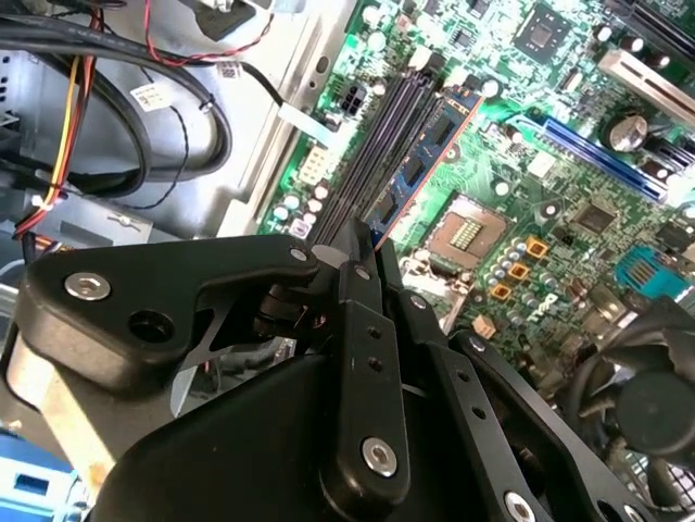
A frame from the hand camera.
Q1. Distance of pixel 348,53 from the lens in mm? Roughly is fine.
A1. Roughly 220 millimetres.

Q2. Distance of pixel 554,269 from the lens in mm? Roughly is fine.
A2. Roughly 287 millimetres.

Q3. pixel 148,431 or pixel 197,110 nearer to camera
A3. Pixel 148,431.

